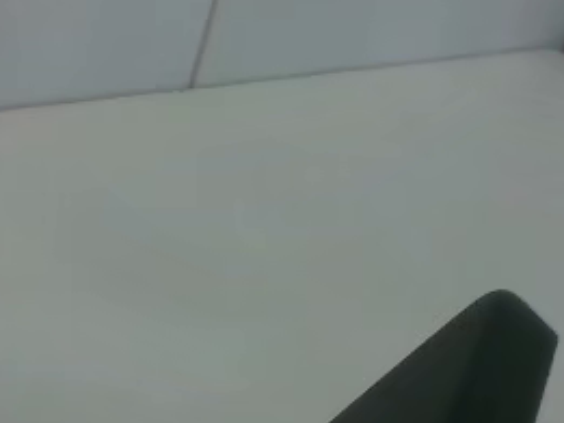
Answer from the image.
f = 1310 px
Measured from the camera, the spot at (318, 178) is 532 mm away.
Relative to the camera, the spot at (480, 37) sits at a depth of 781 mm.
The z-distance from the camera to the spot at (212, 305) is 404 mm.
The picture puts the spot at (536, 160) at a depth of 644 mm.
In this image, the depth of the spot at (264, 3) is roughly 586 mm.
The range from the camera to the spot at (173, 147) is 510 mm.
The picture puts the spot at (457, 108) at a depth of 680 mm.
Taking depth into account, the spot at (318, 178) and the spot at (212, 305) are 139 mm apart.
